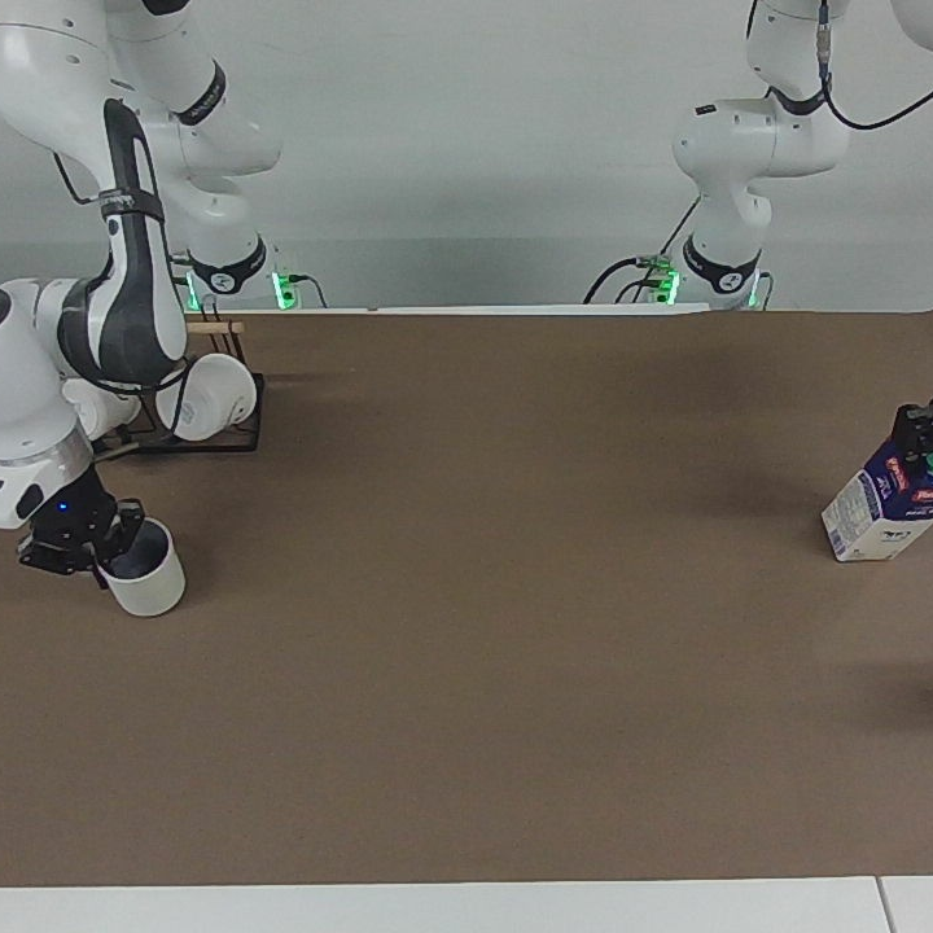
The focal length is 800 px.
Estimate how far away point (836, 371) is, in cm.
118.2
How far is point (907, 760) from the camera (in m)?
0.859
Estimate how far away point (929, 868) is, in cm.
79.7
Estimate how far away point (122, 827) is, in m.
0.805
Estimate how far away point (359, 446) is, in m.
1.095
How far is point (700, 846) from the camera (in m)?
0.805
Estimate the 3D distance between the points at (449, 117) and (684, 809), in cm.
137.7
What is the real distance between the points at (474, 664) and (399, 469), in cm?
29.2
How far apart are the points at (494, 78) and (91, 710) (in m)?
1.339
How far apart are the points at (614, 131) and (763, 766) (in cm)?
132.4
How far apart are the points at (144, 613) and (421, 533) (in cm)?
34.1
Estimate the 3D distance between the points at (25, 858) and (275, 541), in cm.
41.2
